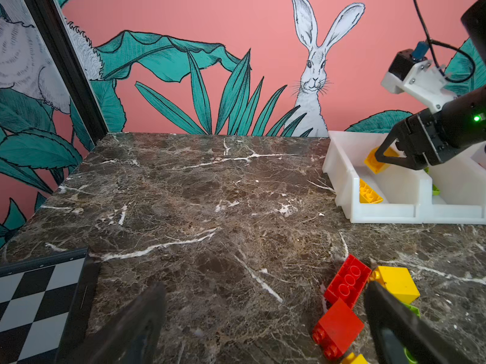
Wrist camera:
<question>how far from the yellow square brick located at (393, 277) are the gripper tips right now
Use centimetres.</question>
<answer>23.2</answer>
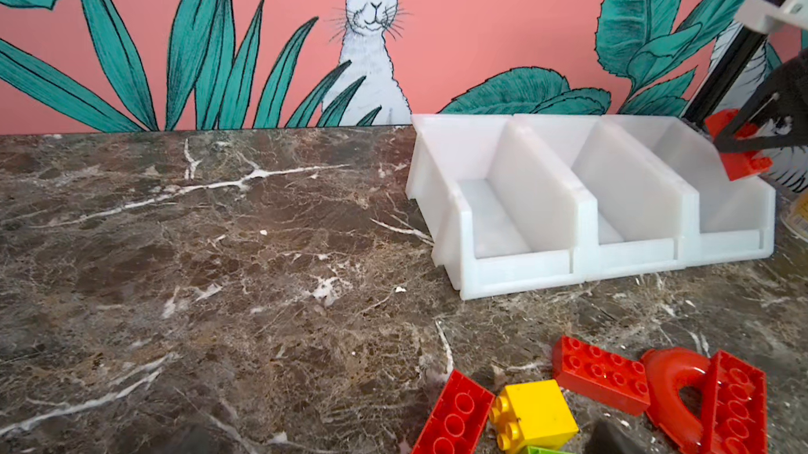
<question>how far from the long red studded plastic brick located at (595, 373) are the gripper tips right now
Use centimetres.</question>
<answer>25.8</answer>
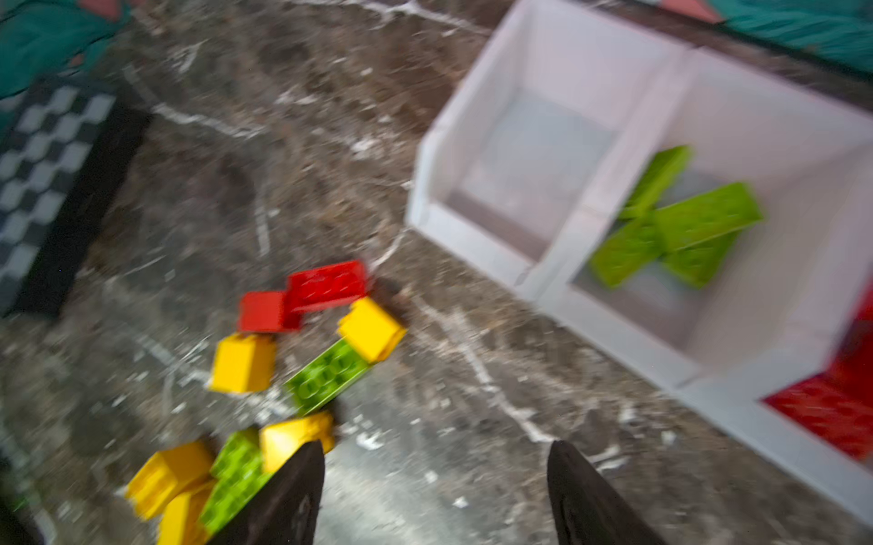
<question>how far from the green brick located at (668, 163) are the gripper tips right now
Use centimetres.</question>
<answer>26.4</answer>
